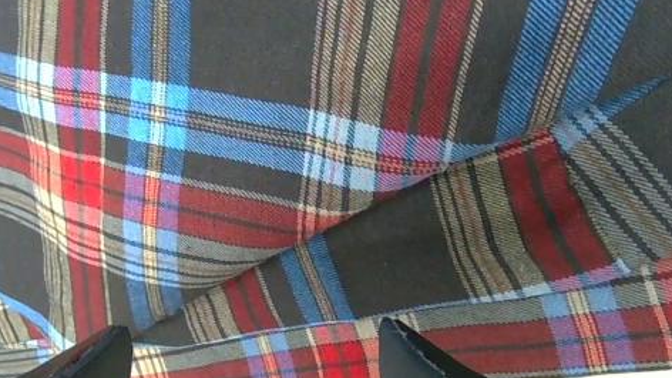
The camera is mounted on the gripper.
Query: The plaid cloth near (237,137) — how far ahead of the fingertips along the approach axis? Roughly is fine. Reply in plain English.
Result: Along where the gripper points, the separation between its tips and the plaid cloth near (237,137) is 6 cm.
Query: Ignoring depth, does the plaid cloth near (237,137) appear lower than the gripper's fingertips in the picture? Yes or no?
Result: No.
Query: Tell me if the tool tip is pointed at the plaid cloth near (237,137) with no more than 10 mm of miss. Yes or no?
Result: no
